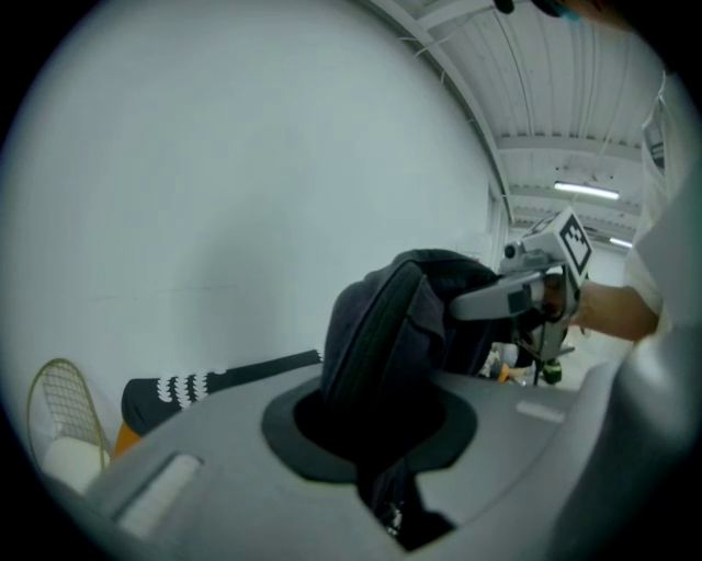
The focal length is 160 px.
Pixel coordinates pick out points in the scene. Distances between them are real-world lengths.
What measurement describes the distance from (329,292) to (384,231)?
1.505ft

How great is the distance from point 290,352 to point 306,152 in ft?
2.850

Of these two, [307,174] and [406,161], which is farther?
[406,161]

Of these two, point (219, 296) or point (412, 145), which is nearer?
point (219, 296)

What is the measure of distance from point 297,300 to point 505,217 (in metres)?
5.725

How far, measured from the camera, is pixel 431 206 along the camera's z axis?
3.852 feet

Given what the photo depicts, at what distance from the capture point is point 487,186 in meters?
2.139

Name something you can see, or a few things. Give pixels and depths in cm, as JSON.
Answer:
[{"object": "plain white wall", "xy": [240, 176], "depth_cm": 44.5}]

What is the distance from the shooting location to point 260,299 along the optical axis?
579 millimetres

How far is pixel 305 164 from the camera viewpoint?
575 mm

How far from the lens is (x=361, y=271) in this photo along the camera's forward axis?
86.2 centimetres

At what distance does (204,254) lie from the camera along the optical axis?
42.4cm

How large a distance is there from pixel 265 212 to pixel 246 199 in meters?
0.081

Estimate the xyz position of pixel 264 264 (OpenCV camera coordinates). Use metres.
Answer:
(-0.340, -0.054, 0.568)

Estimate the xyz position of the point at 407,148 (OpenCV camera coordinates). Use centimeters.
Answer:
(33.5, -86.3, 89.9)

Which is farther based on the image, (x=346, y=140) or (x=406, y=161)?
(x=406, y=161)

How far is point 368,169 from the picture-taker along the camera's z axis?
75.8 centimetres

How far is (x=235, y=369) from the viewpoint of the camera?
53.5 centimetres
